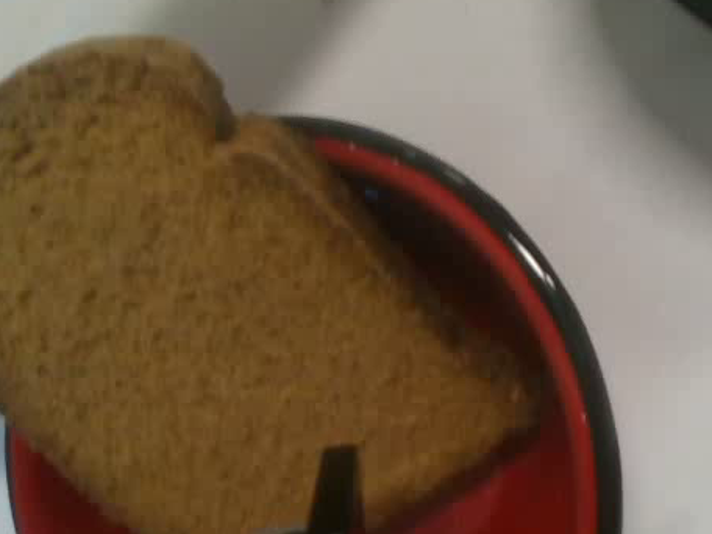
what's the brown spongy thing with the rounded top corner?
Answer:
It's a slice of bread.
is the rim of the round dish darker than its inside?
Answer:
yes, the rim is black
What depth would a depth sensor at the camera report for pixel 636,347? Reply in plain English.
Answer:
Estimated at 22.6 centimeters.
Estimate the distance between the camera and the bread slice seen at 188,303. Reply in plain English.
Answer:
I'd estimate 20.9 centimeters.
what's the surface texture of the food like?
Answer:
porous, with lots of tiny holes
